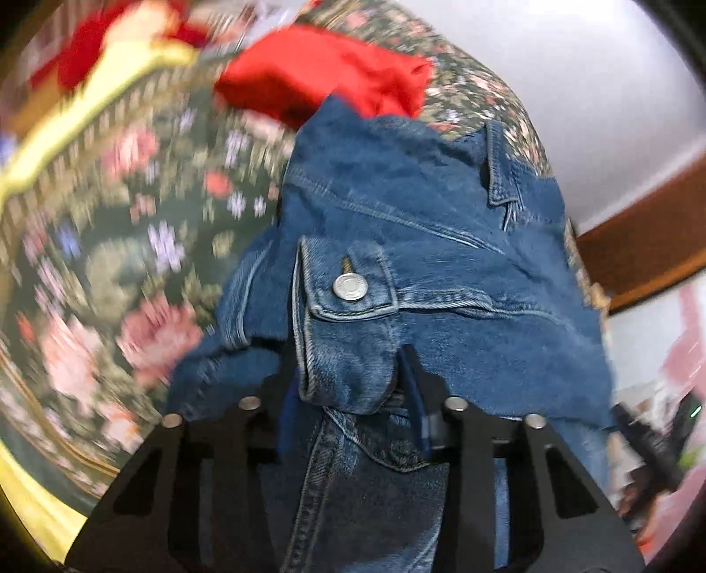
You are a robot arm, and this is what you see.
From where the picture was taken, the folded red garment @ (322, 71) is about 227 mm away.
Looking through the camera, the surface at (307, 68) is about 214 mm away.
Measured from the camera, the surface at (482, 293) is 162 mm away.
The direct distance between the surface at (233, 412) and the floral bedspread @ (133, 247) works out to 124 mm.
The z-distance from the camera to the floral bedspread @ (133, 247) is 121 mm.
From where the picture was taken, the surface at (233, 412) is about 70 mm away.
